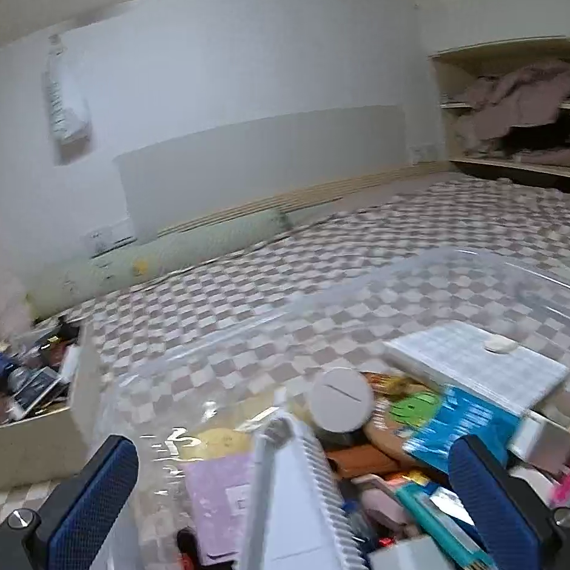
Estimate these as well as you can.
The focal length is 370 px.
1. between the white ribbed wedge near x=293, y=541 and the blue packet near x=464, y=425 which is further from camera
It would be the blue packet.
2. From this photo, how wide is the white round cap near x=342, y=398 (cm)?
Somewhere near 4.9 cm.
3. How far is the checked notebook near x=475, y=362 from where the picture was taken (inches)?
The camera is 11.4 in from the checked notebook near x=475, y=362.
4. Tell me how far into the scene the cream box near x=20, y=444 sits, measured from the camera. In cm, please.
I'd estimate 40.0 cm.
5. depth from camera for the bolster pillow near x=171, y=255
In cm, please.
Approximately 110.7 cm.
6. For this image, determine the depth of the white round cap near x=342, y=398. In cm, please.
I'd estimate 27.0 cm.
